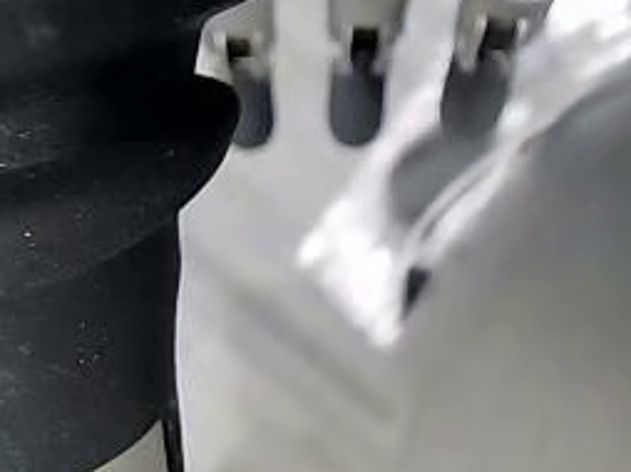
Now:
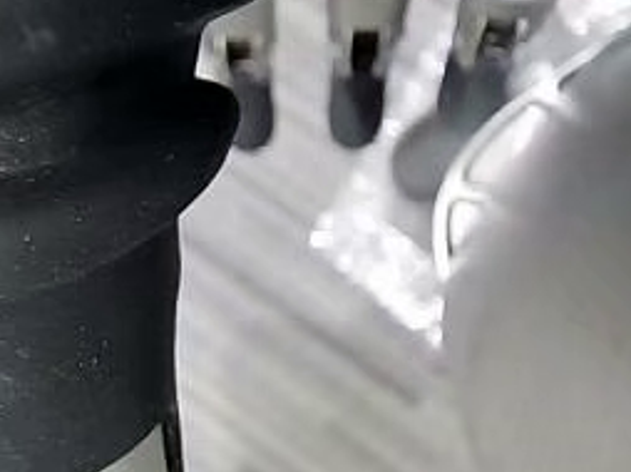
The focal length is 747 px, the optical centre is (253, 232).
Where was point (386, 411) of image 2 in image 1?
[356, 432]
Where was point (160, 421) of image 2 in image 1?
on the gripper
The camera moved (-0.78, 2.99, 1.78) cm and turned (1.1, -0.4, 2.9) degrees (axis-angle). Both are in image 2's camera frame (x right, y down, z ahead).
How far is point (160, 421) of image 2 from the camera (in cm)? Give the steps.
In image 1: it moves with the camera, so can't triangulate
Depth ≈ 7.6 cm
